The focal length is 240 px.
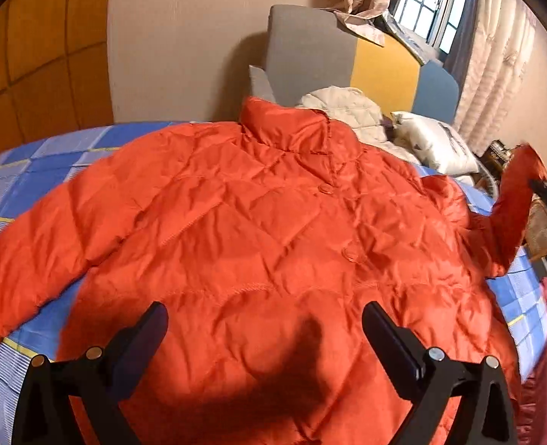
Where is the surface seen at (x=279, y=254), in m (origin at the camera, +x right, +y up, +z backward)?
(0.005, -0.024, -0.179)

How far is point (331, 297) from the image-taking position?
6.37 inches

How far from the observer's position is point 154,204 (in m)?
0.199

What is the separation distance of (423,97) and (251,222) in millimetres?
1321

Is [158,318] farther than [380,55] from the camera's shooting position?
No

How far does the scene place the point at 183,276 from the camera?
0.153 meters

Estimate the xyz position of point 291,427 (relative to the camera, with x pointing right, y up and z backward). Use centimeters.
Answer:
(1.2, -11.6, -9.6)

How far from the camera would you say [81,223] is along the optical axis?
172 mm

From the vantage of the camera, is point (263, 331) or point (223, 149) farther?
point (223, 149)

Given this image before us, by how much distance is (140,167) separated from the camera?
0.776 feet

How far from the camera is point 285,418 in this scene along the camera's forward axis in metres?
0.101

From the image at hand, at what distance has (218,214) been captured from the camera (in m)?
0.200

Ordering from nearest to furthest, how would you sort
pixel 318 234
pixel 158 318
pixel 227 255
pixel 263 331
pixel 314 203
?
pixel 158 318
pixel 263 331
pixel 227 255
pixel 318 234
pixel 314 203

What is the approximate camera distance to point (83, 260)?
152 millimetres

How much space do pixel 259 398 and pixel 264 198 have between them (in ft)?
0.576

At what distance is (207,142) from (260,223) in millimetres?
158

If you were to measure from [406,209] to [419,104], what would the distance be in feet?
3.719

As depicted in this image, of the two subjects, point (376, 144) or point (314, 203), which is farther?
point (376, 144)

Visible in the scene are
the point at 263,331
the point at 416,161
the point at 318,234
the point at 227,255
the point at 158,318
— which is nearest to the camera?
the point at 158,318

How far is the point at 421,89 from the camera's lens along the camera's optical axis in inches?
36.48

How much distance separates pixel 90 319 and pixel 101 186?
14.8 centimetres

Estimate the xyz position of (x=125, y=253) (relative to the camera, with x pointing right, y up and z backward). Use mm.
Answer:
(-118, -23, -161)

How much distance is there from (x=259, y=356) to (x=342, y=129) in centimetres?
38.5
